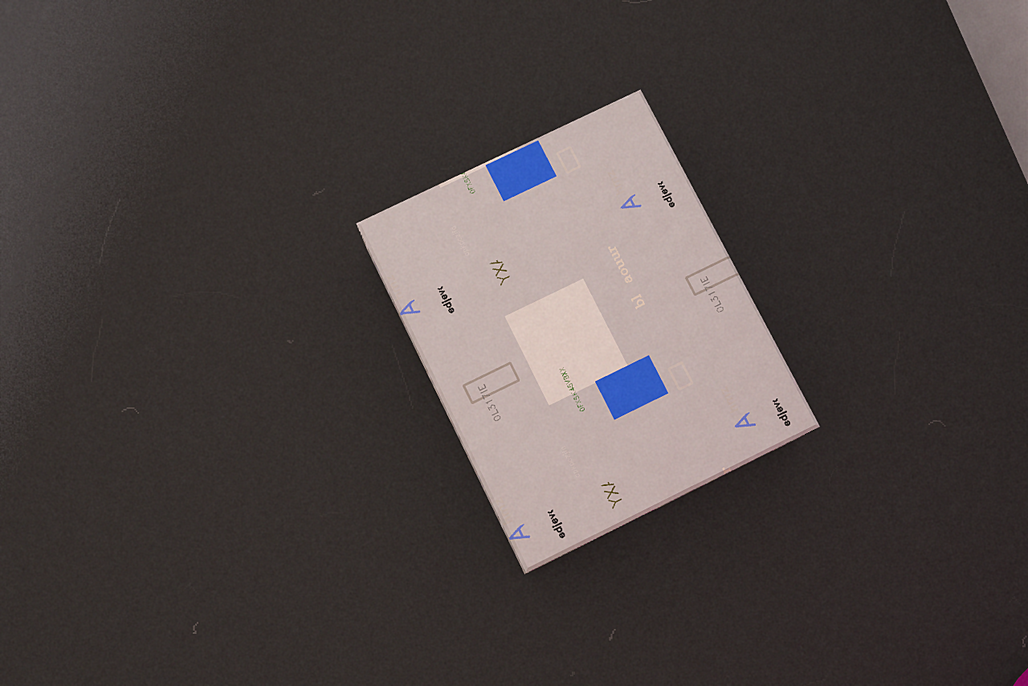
From this vantage point, how far off is the surface at 528,312?
Options: 18.9 centimetres | 30.4 centimetres
=> 30.4 centimetres
Say the depth of the surface at 704,475.
Options: 7.2 centimetres | 29.8 centimetres | 14.7 centimetres
=> 29.8 centimetres
In this picture, how far from the camera is the box at 585,330?
Options: 19.7 centimetres | 30.3 centimetres
=> 30.3 centimetres
How far off is the surface at 487,342 from whoever took this picture?
Options: 13.9 centimetres | 30.3 centimetres
=> 30.3 centimetres
